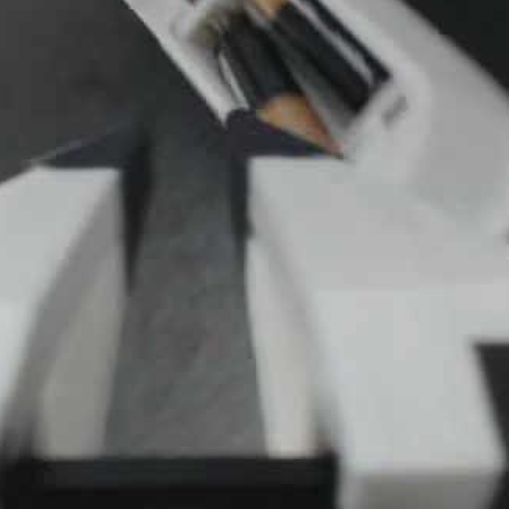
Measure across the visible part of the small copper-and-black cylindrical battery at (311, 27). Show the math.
Actual size: about 1.2 cm
Endpoints: (289, 49), (329, 11)
Size in pixels = sqrt((329 - 289)^2 + (49 - 11)^2) = 55 px
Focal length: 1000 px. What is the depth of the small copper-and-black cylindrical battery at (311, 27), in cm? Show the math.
Depth = focal length * actual size / size in pixels = 1000 * 1.2 / 55 = 21.8 cm
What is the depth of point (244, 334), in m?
0.248
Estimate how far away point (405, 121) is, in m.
0.197
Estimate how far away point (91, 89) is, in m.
0.293
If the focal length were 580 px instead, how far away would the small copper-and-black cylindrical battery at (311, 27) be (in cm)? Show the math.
Depth = focal length * actual size / size in pixels = 580 * 1.2 / 55 = 12.7 cm
